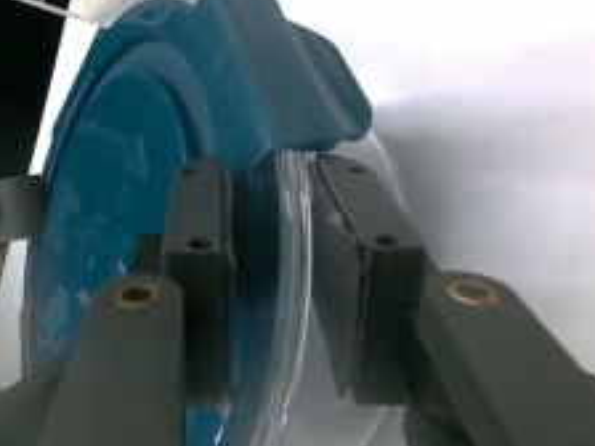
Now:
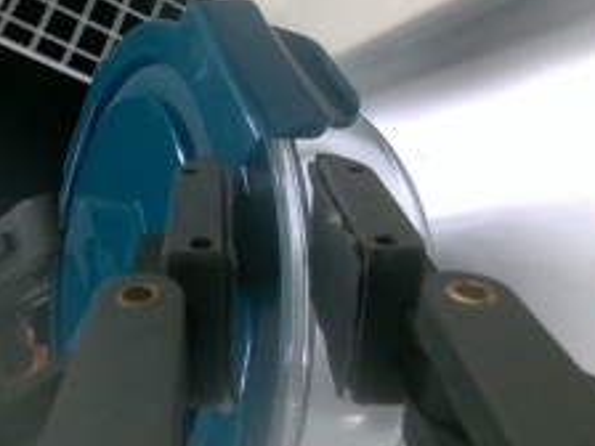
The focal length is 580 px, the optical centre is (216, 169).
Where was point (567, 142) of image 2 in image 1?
[397, 10]
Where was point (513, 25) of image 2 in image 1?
out of view
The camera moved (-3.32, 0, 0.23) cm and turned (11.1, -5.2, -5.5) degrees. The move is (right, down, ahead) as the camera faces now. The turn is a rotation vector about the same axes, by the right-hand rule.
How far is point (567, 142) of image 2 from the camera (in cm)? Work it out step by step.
In image 1: (397, 10)
Lens distortion: small
Corrected for the turn = (397, 10) rotated by (-11.1, 5.2, 5.5) degrees = (459, 143)
Shift in x = 459 - 567 = -108 px
Pixels from centre = 459 - 216 = 243 px
Depth = (focal length * move right - pixels from centre * move ahead) / shift = (580 * (-3.32) - 243 * 0.23) / (-108) = (-1925.6 - 55.89) / (-108) = -1981.49 / (-108) = 18.3 cm
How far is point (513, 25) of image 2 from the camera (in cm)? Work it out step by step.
In image 1: out of view, so can't triangulate
Depth by eye: about 22.0 cm
